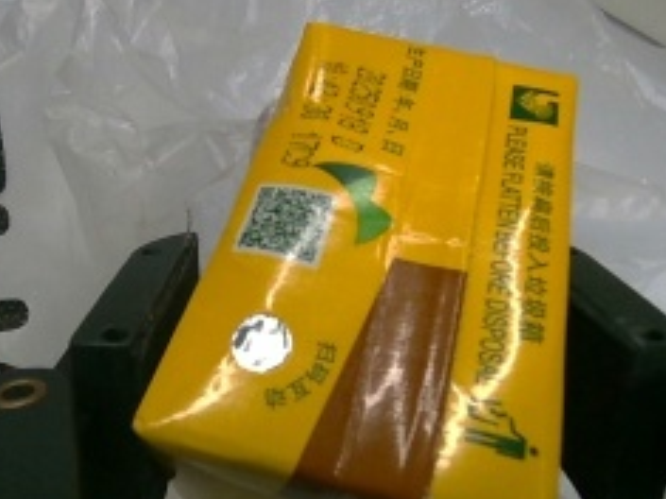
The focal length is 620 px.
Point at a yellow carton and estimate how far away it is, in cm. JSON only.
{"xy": [350, 404], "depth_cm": 5.2}
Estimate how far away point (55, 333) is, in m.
0.119
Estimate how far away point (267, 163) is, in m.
0.072
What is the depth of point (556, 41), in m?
0.245
